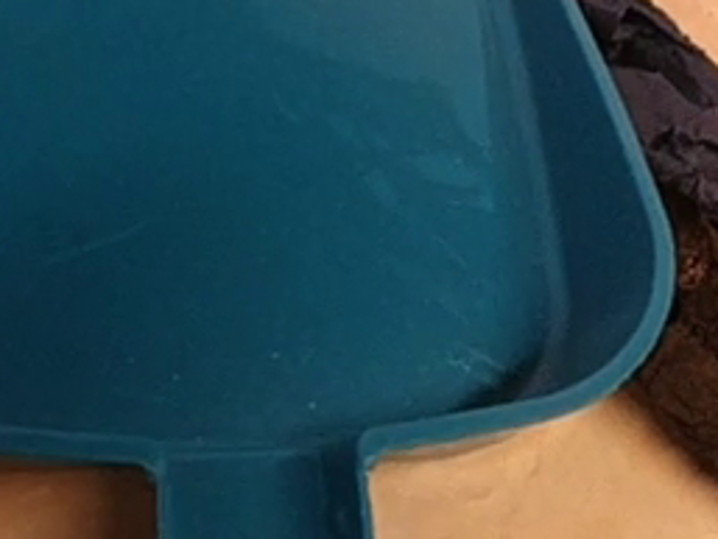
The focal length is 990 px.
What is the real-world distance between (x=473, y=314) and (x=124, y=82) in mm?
58

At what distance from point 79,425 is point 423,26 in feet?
0.277

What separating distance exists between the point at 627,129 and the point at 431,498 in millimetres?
57

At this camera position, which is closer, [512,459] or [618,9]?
[512,459]

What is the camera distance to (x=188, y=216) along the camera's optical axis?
0.128 m

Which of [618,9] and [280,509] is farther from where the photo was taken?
[618,9]

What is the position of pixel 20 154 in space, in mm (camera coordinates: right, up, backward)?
(-44, 15, -124)

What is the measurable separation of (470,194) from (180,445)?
6.5 centimetres

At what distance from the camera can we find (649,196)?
0.127 metres

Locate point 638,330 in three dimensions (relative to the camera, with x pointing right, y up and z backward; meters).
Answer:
(0.033, -0.008, -0.113)

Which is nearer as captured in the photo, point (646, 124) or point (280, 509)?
point (280, 509)

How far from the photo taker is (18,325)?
0.375 ft

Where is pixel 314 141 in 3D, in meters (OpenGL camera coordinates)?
(-0.006, 0.018, -0.139)

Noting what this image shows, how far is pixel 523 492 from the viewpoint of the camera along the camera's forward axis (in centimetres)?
12.5

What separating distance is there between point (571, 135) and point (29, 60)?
0.260 feet

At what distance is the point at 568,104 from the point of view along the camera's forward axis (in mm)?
144

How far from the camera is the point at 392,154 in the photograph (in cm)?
14.2

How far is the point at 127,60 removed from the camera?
13.5 cm

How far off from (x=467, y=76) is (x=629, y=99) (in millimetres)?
27

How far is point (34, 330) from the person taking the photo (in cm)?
11.5

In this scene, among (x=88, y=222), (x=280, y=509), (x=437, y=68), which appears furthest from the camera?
(x=437, y=68)

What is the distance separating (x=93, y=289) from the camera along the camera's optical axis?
0.391ft

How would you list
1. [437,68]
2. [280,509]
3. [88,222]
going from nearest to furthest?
1. [280,509]
2. [88,222]
3. [437,68]
